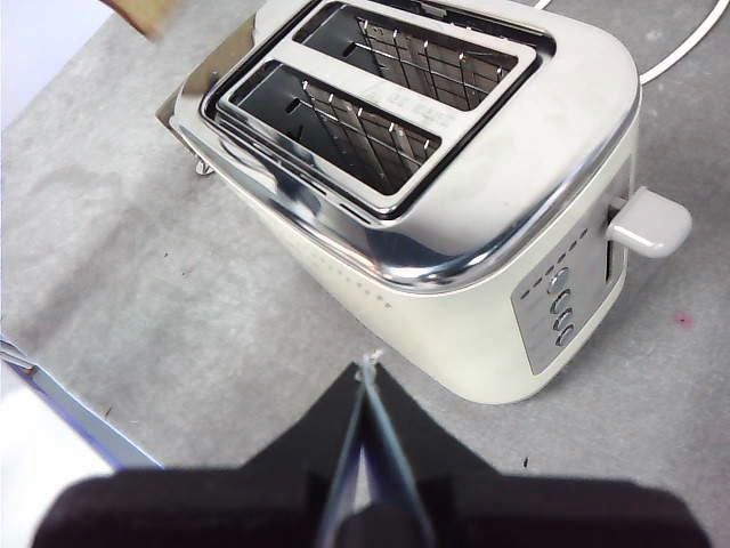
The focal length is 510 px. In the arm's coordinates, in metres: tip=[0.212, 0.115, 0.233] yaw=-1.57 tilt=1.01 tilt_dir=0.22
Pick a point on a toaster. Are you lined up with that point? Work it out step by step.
Toaster: pixel (435, 151)
Where the gripper would land, going straight down: (492, 518)
Gap right in the picture ≈ 0.014 m (measured in the arm's xy plane; from this camera angle, the point appears left of the landing spot)
Gap up in the picture ≈ 0.123 m
Picture right, in the arm's axes = (cos(yaw), sin(yaw)) = (cos(-1.57), sin(-1.57)) = (0.001, -1.000)
Picture up, in the arm's axes = (-sin(yaw), cos(yaw)) = (1.000, 0.001)
Move = gap right × picture right + gap up × picture up = 0.014 × (0.001, -1.000) + 0.123 × (1.000, 0.001) = (0.123, -0.014) m
New position = tip + move = (0.212, 0.115) + (0.123, -0.014) = (0.335, 0.101) m
Length of the move = √(0.123² + (-0.014)²) = 0.124 m
Lined up (within 0.02 m)? 0.124 ≥ 0.02, so no
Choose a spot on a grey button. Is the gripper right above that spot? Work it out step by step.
Grey button: pixel (561, 303)
Where the gripper would land, going straight down: (492, 518)
Gap right in the picture ≈ 0.058 m
Gap up in the picture ≈ 0.077 m
Picture right, in the arm's axes = (cos(yaw), sin(yaw)) = (cos(-1.57), sin(-1.57)) = (0.001, -1.000)
Picture up, in the arm's axes = (-sin(yaw), cos(yaw)) = (1.000, 0.001)
Move = gap right × picture right + gap up × picture up = 0.058 × (0.001, -1.000) + 0.077 × (1.000, 0.001) = (0.077, -0.058) m
New position = tip + move = (0.212, 0.115) + (0.077, -0.058) = (0.289, 0.057) m
Length of the move = √(0.077² + (-0.058)²) = 0.096 m
Lined up (within 0.02 m)? 0.096 ≥ 0.02, so no
